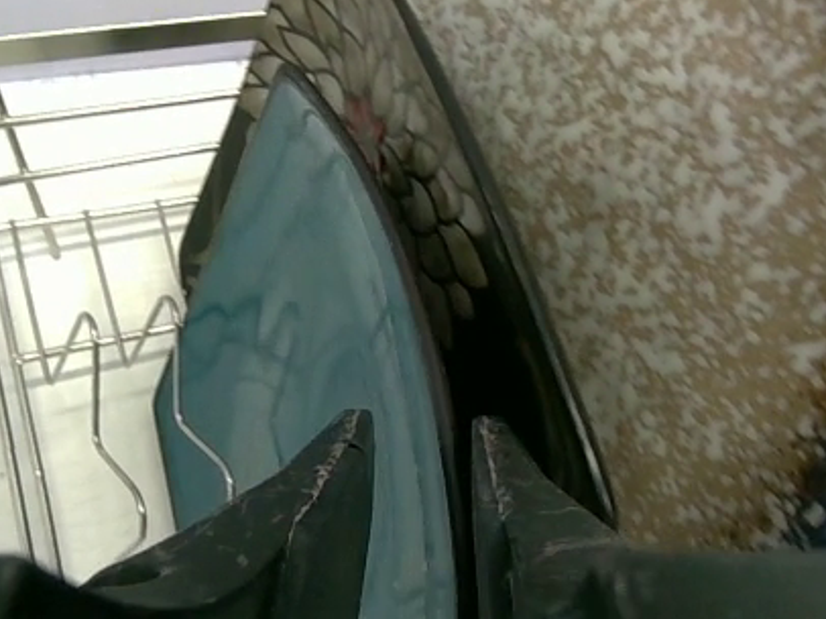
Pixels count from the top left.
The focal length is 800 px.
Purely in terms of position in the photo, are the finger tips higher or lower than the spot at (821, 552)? higher
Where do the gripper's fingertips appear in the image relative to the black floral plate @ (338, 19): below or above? below
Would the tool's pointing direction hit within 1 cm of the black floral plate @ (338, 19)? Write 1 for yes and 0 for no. 0
